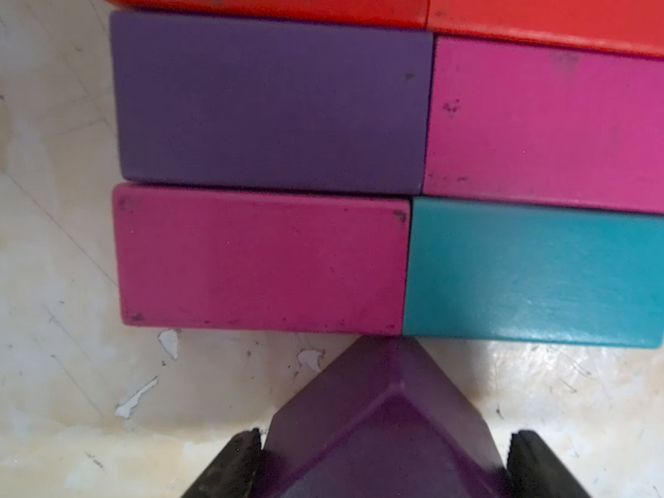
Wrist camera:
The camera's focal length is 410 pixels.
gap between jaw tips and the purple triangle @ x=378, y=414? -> 27mm
